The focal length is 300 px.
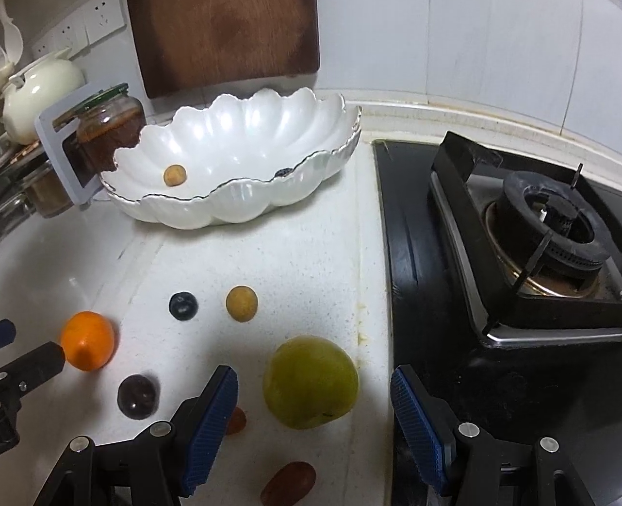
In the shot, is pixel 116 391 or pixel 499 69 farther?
pixel 499 69

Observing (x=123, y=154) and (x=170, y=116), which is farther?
(x=170, y=116)

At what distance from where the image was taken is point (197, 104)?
1.380 feet

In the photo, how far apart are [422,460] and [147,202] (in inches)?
8.98

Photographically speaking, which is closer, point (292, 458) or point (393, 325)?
point (292, 458)

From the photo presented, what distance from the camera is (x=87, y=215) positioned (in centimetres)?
33.9

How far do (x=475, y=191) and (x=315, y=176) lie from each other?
0.568 feet

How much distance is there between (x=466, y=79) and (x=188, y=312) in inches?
17.98

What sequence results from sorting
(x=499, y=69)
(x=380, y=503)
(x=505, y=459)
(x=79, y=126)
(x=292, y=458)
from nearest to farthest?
(x=505, y=459)
(x=380, y=503)
(x=292, y=458)
(x=79, y=126)
(x=499, y=69)

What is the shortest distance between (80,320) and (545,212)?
0.376 metres

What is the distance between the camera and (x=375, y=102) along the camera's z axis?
0.392 meters

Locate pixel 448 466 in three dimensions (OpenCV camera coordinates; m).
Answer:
(0.036, 0.054, 0.056)

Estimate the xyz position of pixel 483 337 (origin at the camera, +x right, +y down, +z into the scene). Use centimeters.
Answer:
(11.2, 5.1, 16.4)

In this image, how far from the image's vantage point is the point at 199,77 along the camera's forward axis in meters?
0.358

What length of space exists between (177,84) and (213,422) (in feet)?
1.485

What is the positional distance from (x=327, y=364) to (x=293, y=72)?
36.6 cm

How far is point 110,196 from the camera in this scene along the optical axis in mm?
212

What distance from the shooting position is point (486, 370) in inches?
6.01

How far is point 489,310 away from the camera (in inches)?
6.05

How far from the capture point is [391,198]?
0.926 ft

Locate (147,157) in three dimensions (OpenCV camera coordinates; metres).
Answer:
(-0.208, -0.128, 0.329)

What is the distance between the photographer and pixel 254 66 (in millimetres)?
345

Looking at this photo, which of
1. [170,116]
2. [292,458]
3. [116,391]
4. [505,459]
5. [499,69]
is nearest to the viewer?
[505,459]
